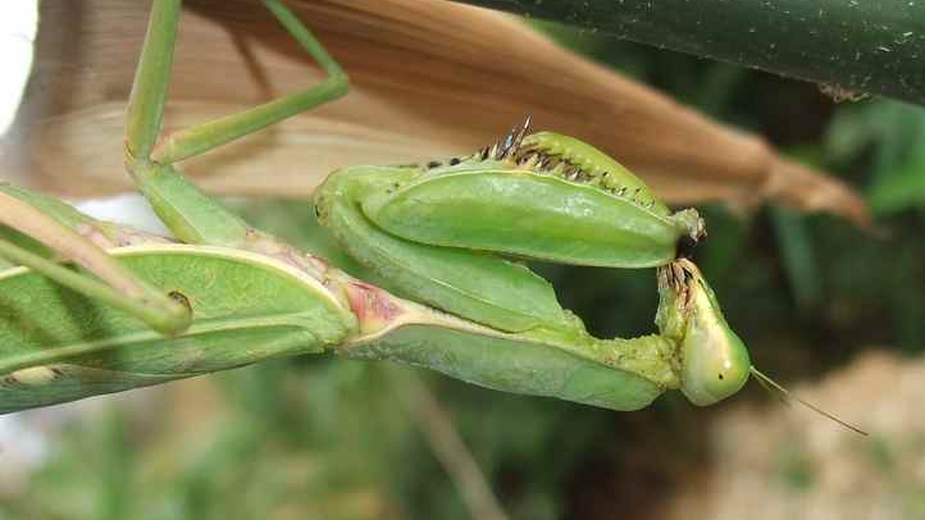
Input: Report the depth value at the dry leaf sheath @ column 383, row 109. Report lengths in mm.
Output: 238
